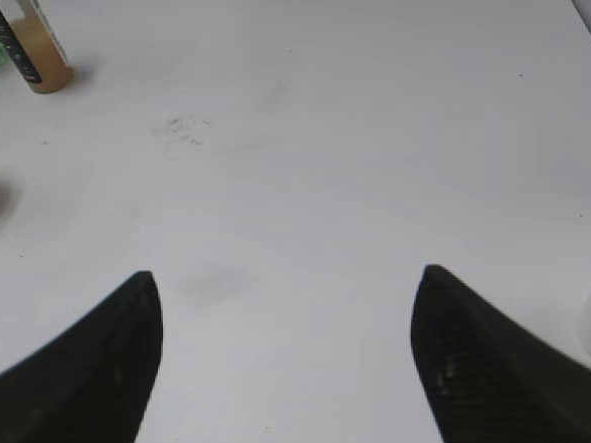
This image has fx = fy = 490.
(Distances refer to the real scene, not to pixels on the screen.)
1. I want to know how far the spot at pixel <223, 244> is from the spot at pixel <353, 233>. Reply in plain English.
Measured point to point, the spot at pixel <223, 244> and the spot at pixel <353, 233> are 10.3 cm apart.
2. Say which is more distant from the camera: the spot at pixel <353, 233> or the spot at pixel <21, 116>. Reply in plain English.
When the spot at pixel <353, 233> and the spot at pixel <21, 116> are compared by camera distance, the farther is the spot at pixel <21, 116>.
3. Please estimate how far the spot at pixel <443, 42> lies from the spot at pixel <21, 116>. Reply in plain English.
From the spot at pixel <443, 42> to the spot at pixel <21, 116> it is 44.8 cm.
